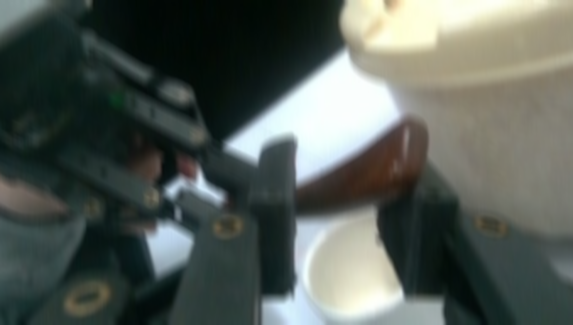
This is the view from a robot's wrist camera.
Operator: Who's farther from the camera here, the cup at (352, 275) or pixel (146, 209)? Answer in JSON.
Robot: {"estimate": "cup at (352, 275)"}
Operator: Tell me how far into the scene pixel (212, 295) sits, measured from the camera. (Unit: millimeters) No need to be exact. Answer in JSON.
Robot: {"estimate_mm": 55}
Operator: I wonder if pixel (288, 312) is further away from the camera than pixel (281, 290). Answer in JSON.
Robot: {"estimate": true}
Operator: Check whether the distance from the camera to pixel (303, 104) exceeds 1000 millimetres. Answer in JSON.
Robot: {"estimate": false}
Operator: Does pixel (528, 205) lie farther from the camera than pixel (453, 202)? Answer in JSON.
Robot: {"estimate": true}
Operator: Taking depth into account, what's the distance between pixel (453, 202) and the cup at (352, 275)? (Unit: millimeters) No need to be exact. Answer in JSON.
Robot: {"estimate_mm": 143}
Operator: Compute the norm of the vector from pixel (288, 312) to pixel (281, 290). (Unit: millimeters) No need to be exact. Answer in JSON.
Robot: {"estimate_mm": 207}
